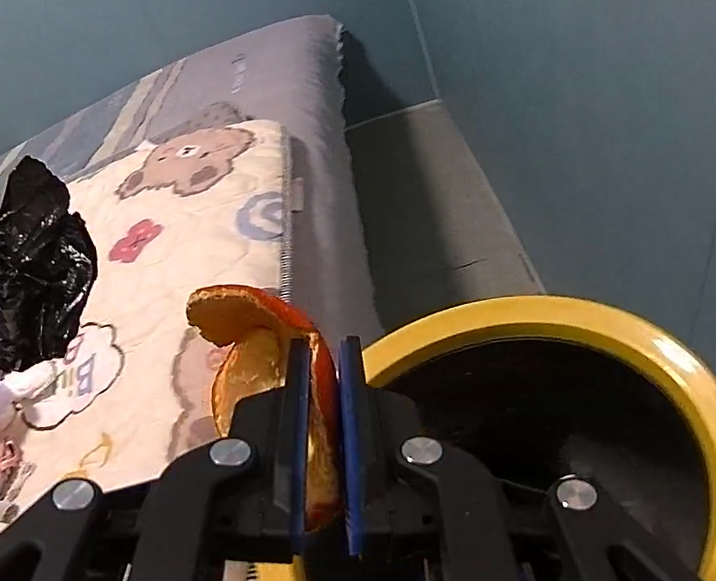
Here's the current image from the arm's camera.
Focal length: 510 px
Input: Guess how far point [536, 330] is from the lens. Reply in plain English.
Output: Approximately 0.31 meters.
Input: Which of point [51, 68] and point [254, 575] is at the greater distance from the camera? Reply in plain English.
Output: The more distant is point [51, 68].
Input: Camera distance of point [339, 36]? Reply in plain English.
Output: It's about 1.44 meters away.
Input: Work out how far point [339, 36] is from point [425, 83]. Reply in plain English.
Output: About 0.40 meters.
Input: How far from point [378, 84] is point [536, 330]? Reply in plain English.
Output: I'd say 1.58 meters.
